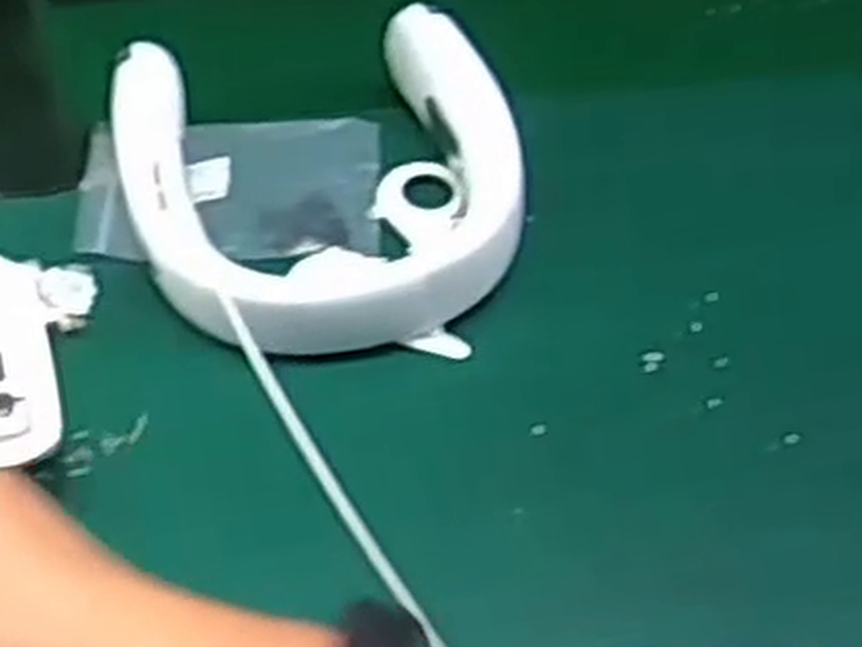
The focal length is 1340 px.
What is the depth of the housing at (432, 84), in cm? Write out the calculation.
Opposite edges: (119, 183), (527, 183)
True size ~ 20.0 cm
Size in pixels = 527 - 119 = 408 px
Distance from the camera = focal length * true size / size in pixels = 1340 * 20.0 / 408 = 65.7 cm
